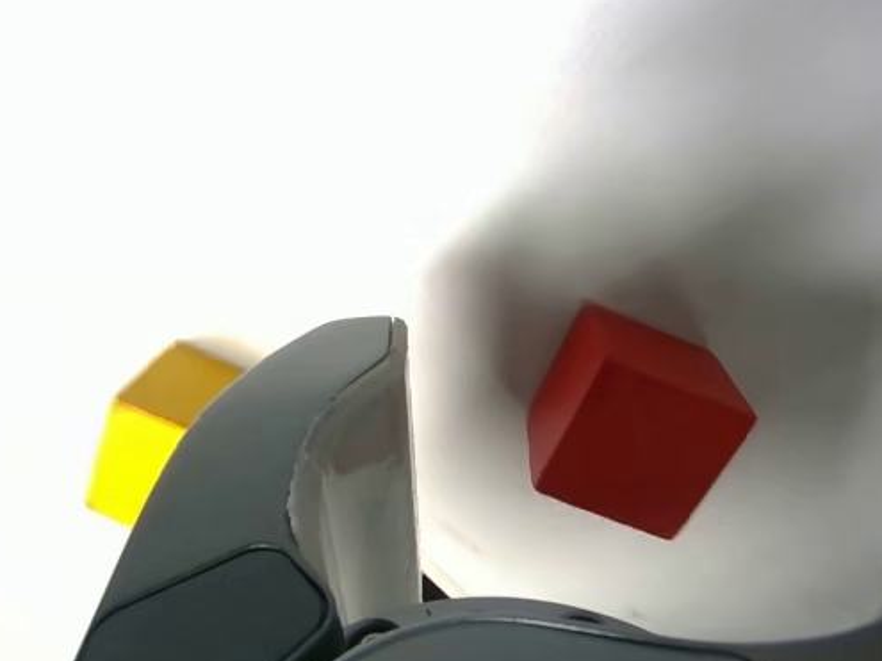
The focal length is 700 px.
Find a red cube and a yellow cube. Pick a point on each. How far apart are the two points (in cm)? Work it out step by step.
Red cube: pixel (640, 419), depth ≈ 16.6 cm
Yellow cube: pixel (164, 398), depth ≈ 19.1 cm
Gap in the image plane ≈ 12.2 cm
Depth gap = 19.1 - 16.6 = 2.5 cm
Straight-line distance = √(gap in the image plane² + depth gap²) = √(12.2² + 2.5²) = 12.5 cm
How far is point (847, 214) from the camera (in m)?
0.177
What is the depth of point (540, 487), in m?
0.178
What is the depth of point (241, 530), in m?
0.077
